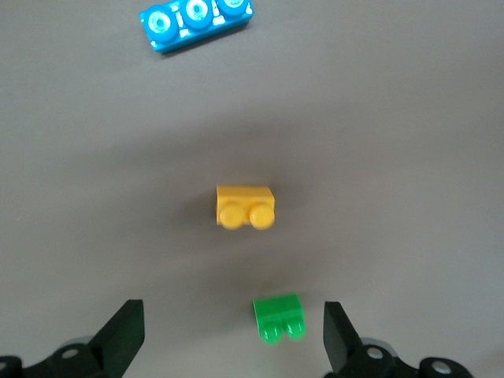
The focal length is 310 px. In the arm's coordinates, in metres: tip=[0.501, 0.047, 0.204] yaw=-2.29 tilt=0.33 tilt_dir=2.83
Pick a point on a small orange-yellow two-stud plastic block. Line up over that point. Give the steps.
Small orange-yellow two-stud plastic block: pixel (242, 205)
Going straight down, the gripper lands at: (220, 179)
Gap right in the image: about 0.020 m
Gap up in the image: about -0.016 m
Image right, in the arm's axes = (cos(yaw), sin(yaw)) = (cos(-2.29), sin(-2.29)) = (-0.659, -0.752)
Image up, in the arm's axes = (-sin(yaw), cos(yaw)) = (0.752, -0.659)
Move = gap right * image right + gap up * image up = 0.020 * (-0.659, -0.752) + (-0.016) * (0.752, -0.659) = (-0.025, -0.004) m
Goal = tip + move = (0.501, 0.047) + (-0.025, -0.004) = (0.476, 0.043) m
Distance to move = sqrt((-0.025)^2 + (-0.004)^2) = 0.025 m
Lined up to begin with (within 0.02 m)? 0.025 >= 0.02, so no
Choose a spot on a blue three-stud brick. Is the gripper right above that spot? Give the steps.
Blue three-stud brick: pixel (176, 24)
Going straight down, the gripper lands at: (220, 179)
Gap right in the image: about -0.029 m
Gap up in the image: about 0.155 m
Image right, in the arm's axes = (cos(yaw), sin(yaw)) = (cos(-2.29), sin(-2.29)) = (-0.659, -0.752)
Image up, in the arm's axes = (-sin(yaw), cos(yaw)) = (0.752, -0.659)
Move = gap right * image right + gap up * image up = -0.029 * (-0.659, -0.752) + 0.155 * (0.752, -0.659) = (0.136, -0.080) m
Goal = tip + move = (0.501, 0.047) + (0.136, -0.080) = (0.637, -0.033) m
Distance to move = sqrt(0.136^2 + (-0.080)^2) = 0.158 m
Lined up (within 0.02 m)? 0.158 >= 0.02, so no
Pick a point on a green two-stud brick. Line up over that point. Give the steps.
Green two-stud brick: pixel (279, 314)
Going straight down, the gripper lands at: (220, 179)
Gap right in the image: about 0.064 m
Gap up in the image: about -0.179 m
Image right, in the arm's axes = (cos(yaw), sin(yaw)) = (cos(-2.29), sin(-2.29)) = (-0.659, -0.752)
Image up, in the arm's axes = (-sin(yaw), cos(yaw)) = (0.752, -0.659)
Move = gap right * image right + gap up * image up = 0.064 * (-0.659, -0.752) + (-0.179) * (0.752, -0.659) = (-0.177, 0.070) m
Goal = tip + move = (0.501, 0.047) + (-0.177, 0.070) = (0.324, 0.117) m
Distance to move = sqrt((-0.177)^2 + 0.070^2) = 0.190 m
Lined up to begin with (within 0.02 m)? 0.190 >= 0.02, so no
